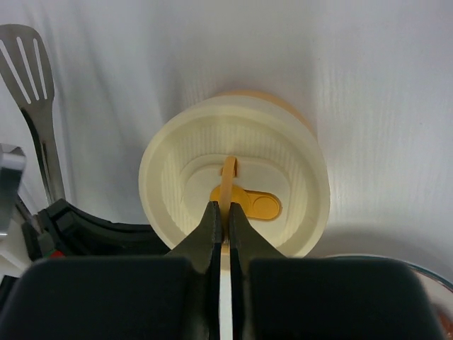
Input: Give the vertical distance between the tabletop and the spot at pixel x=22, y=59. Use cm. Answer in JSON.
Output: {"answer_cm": 2.4}
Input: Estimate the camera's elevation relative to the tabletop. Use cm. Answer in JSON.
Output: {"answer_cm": 20.5}
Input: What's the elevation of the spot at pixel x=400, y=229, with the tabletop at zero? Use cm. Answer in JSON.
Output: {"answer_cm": 0.0}
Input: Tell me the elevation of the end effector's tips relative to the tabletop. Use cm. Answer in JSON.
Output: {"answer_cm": 8.1}
